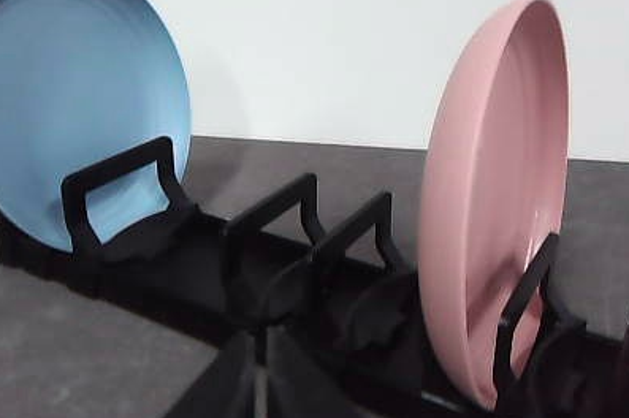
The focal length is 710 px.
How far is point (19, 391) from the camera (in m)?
0.382
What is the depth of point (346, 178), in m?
0.663
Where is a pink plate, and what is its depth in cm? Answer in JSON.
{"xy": [491, 197], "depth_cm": 39.3}
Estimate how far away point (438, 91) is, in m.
0.718
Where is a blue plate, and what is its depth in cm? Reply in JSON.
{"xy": [70, 78], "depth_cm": 50.7}
